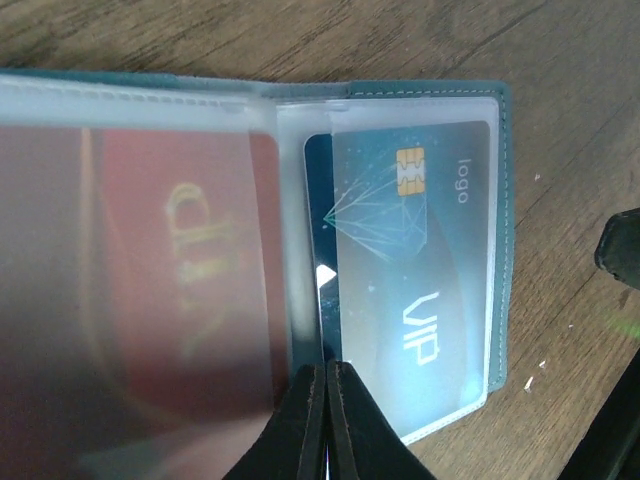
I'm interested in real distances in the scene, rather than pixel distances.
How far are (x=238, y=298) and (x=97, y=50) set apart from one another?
5.1 centimetres

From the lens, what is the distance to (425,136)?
90 mm

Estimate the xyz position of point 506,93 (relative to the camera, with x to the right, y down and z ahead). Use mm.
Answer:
(60, -49, 127)

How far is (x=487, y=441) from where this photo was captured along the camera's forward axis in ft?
0.51

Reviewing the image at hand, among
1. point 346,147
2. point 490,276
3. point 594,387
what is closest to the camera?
point 346,147

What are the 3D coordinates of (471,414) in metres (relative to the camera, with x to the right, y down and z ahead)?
(0.055, 0.064, 0.145)

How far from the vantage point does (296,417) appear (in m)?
0.07

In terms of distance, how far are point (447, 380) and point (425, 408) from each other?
1.0 cm

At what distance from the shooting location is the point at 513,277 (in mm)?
145

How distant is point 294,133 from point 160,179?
0.03 metres

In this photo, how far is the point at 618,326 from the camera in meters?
0.20

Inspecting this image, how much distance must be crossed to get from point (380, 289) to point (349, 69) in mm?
55

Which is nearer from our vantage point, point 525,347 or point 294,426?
point 294,426

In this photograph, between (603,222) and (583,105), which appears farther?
(603,222)

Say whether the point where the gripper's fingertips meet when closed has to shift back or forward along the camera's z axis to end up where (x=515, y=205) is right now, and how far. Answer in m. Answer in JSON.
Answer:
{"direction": "forward", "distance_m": 0.044}

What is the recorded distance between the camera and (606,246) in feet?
0.33

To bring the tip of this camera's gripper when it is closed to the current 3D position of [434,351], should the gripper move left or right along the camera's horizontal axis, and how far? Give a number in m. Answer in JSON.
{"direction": "right", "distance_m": 0.030}

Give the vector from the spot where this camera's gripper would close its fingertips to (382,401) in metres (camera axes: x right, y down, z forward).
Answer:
(0.015, 0.007, 0.008)

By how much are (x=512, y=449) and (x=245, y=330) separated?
0.497 feet

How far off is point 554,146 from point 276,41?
11.4 cm

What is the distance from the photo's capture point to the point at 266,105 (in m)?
0.07

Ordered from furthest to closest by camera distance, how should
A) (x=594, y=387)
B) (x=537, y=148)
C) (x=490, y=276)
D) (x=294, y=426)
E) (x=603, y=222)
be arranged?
(x=594, y=387)
(x=603, y=222)
(x=537, y=148)
(x=490, y=276)
(x=294, y=426)

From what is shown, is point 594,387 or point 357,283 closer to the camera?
point 357,283

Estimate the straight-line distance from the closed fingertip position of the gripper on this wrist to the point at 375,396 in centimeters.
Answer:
1.5

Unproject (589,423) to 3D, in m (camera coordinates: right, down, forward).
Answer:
(0.137, 0.093, 0.200)

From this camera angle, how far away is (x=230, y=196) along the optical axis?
66 mm

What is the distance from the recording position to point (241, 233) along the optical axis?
68 mm
